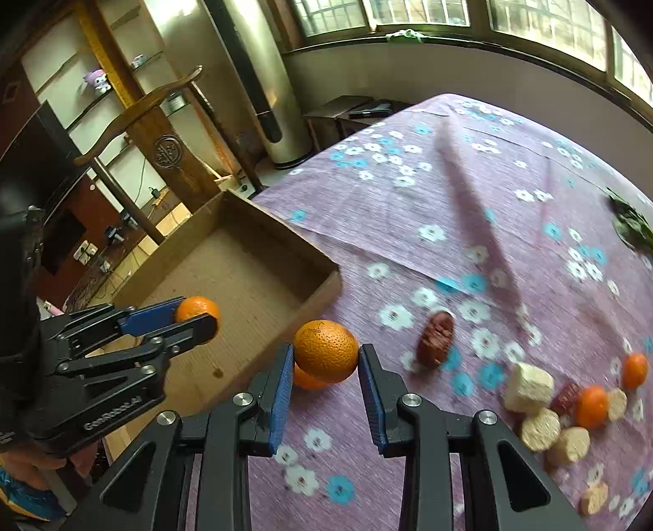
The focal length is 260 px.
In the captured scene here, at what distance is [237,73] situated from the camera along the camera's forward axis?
1271 millimetres

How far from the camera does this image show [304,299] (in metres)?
0.23

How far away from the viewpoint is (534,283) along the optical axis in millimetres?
181

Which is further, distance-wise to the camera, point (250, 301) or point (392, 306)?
point (250, 301)

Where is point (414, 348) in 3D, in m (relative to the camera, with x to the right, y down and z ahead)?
(0.069, 0.064, 0.185)

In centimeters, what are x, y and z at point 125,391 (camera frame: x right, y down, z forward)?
(-8.5, 5.1, 7.4)

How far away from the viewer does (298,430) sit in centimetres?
16.6

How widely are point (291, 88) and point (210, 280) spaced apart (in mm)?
1796

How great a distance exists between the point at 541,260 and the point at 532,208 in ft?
0.27

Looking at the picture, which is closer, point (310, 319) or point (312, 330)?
point (312, 330)

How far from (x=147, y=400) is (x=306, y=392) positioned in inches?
5.02

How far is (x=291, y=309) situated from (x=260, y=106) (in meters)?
1.74

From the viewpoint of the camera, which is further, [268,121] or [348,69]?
[268,121]

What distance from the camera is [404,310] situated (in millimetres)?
207

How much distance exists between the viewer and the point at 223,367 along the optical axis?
210 mm

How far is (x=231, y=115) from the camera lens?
5.512ft

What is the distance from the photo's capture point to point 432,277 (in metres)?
0.22

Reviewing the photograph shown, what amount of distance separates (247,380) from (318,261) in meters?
0.12

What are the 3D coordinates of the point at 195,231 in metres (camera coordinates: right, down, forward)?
(-0.170, -0.046, 0.304)

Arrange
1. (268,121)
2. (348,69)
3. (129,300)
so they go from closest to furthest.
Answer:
(129,300) < (348,69) < (268,121)

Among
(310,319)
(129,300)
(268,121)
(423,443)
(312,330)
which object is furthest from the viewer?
(268,121)

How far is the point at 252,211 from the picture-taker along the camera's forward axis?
0.918ft

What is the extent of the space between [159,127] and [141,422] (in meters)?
0.72
